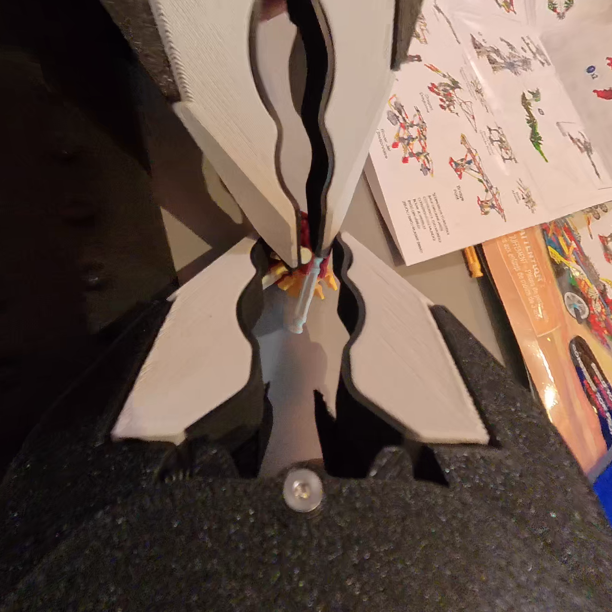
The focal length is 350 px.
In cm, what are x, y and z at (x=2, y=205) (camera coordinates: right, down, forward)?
(-8.8, -3.0, 9.7)

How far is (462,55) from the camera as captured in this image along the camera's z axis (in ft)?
0.758

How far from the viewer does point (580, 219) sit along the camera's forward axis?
284 millimetres

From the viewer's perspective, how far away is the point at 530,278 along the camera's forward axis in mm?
215

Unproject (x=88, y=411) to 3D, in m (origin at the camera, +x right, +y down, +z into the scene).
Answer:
(-0.042, 0.019, 0.069)

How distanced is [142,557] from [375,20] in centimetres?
12.0

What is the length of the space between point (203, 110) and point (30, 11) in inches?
3.35

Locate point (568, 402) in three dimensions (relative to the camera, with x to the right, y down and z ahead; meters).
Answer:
(0.154, 0.054, 0.212)

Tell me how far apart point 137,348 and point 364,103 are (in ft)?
0.294

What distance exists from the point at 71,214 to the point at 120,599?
3.99 inches

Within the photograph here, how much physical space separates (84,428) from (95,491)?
0.50 inches

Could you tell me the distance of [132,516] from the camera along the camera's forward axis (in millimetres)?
52

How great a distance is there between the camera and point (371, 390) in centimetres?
7.3

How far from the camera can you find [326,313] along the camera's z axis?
0.164 metres

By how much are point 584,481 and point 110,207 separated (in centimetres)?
13.6

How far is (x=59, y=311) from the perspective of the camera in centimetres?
10.1

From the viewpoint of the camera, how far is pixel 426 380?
0.248 feet

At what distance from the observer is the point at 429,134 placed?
0.654ft
